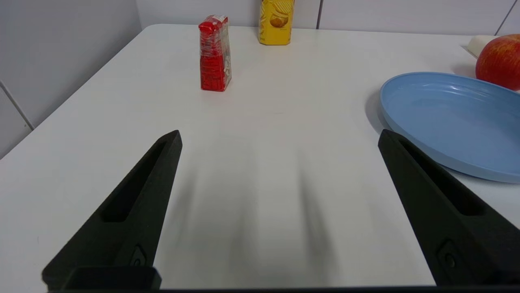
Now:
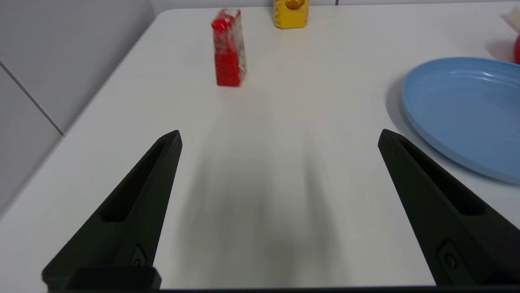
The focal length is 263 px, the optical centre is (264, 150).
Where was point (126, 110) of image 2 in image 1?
[105, 109]
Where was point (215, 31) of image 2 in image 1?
[201, 33]
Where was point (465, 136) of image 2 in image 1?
[439, 139]
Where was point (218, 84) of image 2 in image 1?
[202, 88]
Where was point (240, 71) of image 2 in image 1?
[225, 75]
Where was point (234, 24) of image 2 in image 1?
[221, 28]
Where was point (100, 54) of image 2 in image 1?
[82, 56]
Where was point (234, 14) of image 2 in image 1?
[221, 19]
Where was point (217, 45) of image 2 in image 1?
[204, 47]
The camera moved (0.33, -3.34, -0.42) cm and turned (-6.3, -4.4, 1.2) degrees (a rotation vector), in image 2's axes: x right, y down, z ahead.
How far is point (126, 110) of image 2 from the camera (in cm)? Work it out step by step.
Same point in image 1: (105, 109)
Lens distortion: small
With the camera's turn undone = (105, 109) rotated by (6.3, 4.4, -1.2) degrees = (127, 84)
Disparity in y = 84 - 110 = -26 px
Pixels from centre = 84 - 150 = -66 px
Depth = (focal length * move down - pixels from centre * move ahead) / disparity = (263 * (-3.34) - (-66) * (-0.42)) / (-26) = (-878.42 - 27.72) / (-26) = -906.14 / (-26) = 34.9 cm
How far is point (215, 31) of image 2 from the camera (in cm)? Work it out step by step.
Same point in image 1: (201, 33)
Lens distortion: small
With the camera's turn undone = (201, 33) rotated by (6.3, 4.4, -1.2) degrees = (216, 0)
Disparity in y = 0 - 31 = -31 px
Pixels from centre = 0 - 150 = -150 px
Depth = (focal length * move down - pixels from centre * move ahead) / disparity = (263 * (-3.34) - (-150) * (-0.42)) / (-31) = (-878.42 - 63) / (-31) = -941.42 / (-31) = 30.4 cm
